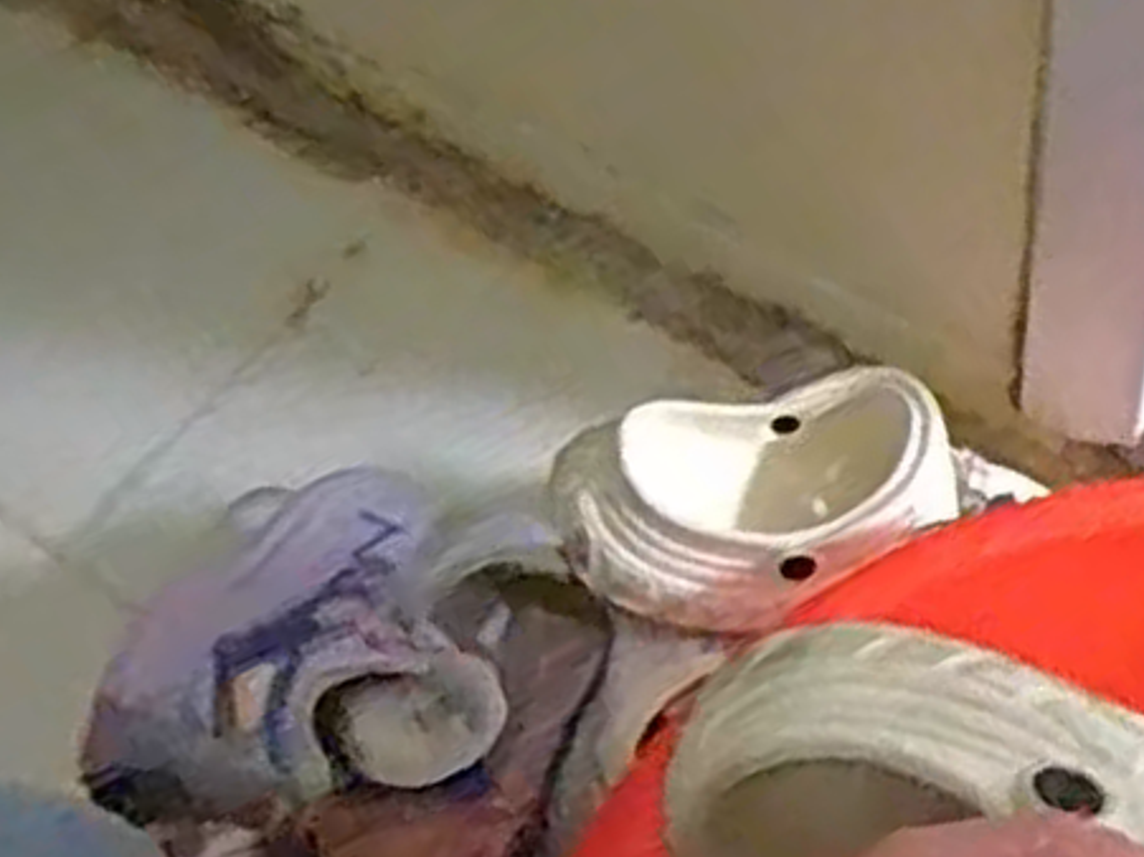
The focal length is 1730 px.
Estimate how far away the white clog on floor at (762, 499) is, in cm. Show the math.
Edges: (561, 543), (973, 471)
Physical span ≈ 19.0 cm
Span in pixels = √((973 − 561)² + (543 − 471)²) = 418 px
Depth = focal length × physical span ÷ span in pixels = 1730 × 19.0 ÷ 418 = 78.6 cm
